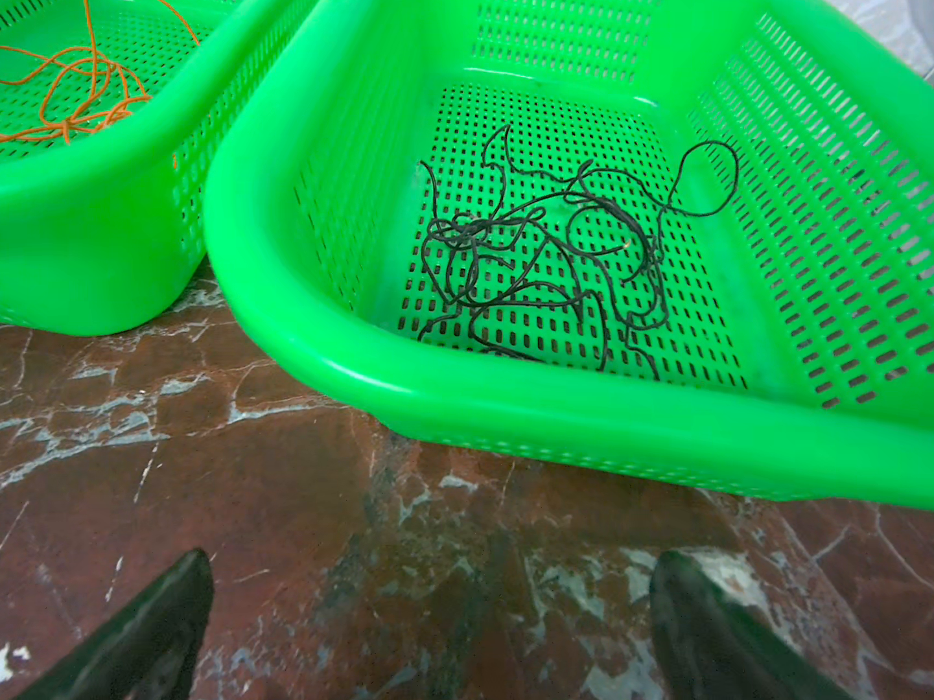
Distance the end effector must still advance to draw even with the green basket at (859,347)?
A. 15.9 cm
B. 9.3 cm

B

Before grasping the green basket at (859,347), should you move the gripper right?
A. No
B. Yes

B

